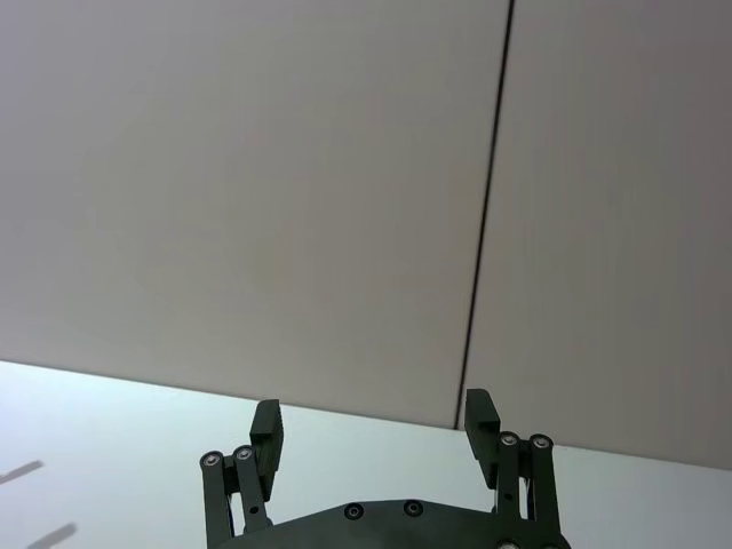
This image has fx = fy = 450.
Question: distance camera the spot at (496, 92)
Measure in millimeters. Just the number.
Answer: 334

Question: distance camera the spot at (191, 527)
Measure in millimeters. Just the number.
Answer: 343

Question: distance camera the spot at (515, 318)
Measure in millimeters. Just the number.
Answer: 392

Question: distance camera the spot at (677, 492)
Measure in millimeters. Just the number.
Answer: 389

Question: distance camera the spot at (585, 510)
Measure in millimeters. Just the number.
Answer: 369

